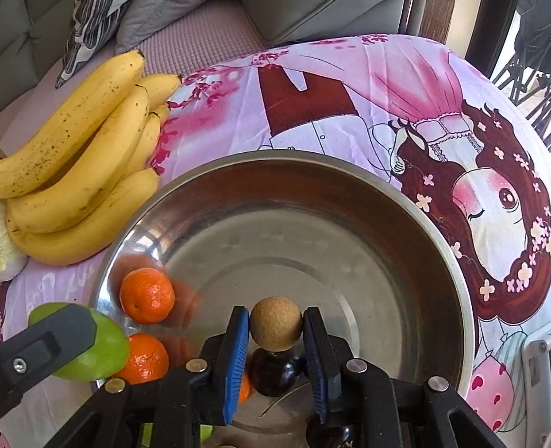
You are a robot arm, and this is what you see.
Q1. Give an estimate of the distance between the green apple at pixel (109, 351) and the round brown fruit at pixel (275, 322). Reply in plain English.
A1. They're about 3.2 in apart.

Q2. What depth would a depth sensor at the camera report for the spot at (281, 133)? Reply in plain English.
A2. Approximately 8.8 in.

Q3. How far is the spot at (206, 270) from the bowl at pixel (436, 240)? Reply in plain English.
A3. I get 5.8 in.

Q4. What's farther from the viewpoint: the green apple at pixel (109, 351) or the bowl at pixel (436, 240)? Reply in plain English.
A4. The bowl is further.

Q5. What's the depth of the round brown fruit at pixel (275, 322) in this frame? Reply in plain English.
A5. Estimated at 4.4 in.

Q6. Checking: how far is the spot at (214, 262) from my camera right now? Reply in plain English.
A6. Looks like 7.2 in.

